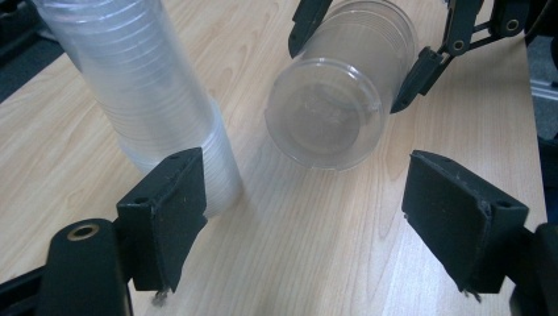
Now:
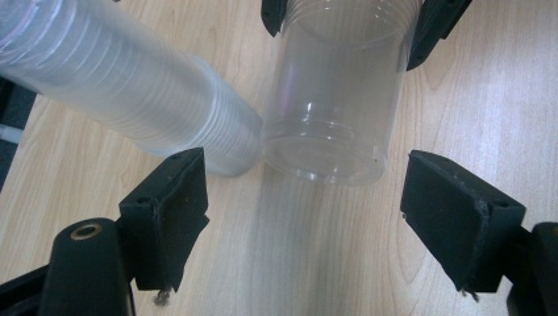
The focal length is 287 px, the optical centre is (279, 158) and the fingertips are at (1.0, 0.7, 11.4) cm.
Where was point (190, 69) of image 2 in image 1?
[202, 98]
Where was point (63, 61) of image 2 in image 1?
[113, 41]
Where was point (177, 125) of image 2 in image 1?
[171, 140]
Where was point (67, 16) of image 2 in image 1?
[137, 11]
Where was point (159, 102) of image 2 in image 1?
[167, 112]
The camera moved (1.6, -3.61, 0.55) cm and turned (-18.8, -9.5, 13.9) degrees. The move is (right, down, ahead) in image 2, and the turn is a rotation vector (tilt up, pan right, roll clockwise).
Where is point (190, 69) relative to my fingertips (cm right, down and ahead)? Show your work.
Match in image 1: (202, 98)
Lens distortion: small
Without the rotation = (202, 98) rotated by (18.8, 9.5, -13.9) degrees = (220, 11)
Disparity in y = 11 − 69 = -58 px
Pixels from centre = 11 − 158 = -147 px
Depth = (focal length × move down − pixels from centre × move ahead) / disparity = (287 × (-3.61) − (-147) × 0.55) / (-58) = (-1036.07 − (-80.85)) / (-58) = -955.22 / (-58) = 16.5 cm
Right of the camera = (x − centre x) × depth / focal length = (190 − 279) × 16.5 / 287 = -5.1 cm
Down from the camera = (y − centre y) × depth / focal length = (69 − 158) × 16.5 / 287 = -5.1 cm
From the fingertips = (right, down, depth) − fingertips = (-5.1, -5.1, 16.5) − (1.0, 0.7, 11.4) = (-6.1, -5.8, 5.1) cm
If I closed now, would that point be between the fingertips? no
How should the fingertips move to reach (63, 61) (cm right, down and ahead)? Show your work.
Match in image 1: (113, 41)
Lens distortion: small
Without the rotation = (113, 41) rotated by (18.8, 9.5, -13.9) degrees = (112, -25)
Disparity in y = -25 − 61 = -86 px
Pixels from centre = -25 − 158 = -183 px
Depth = (focal length × move down − pixels from centre × move ahead) / disparity = (287 × (-3.61) − (-183) × 0.55) / (-86) = (-1036.07 − (-100.65)) / (-86) = -935.42 / (-86) = 10.9 cm
Right of the camera = (x − centre x) × depth / focal length = (63 − 279) × 10.9 / 287 = -8.2 cm
Down from the camera = (y − centre y) × depth / focal length = (61 − 158) × 10.9 / 287 = -3.7 cm
From the fingertips = (right, down, depth) − fingertips = (-8.2, -3.7, 10.9) − (1.0, 0.7, 11.4) = (-9.2, -4.4, -0.5) cm
If I closed now, would that point be between the fingertips? no
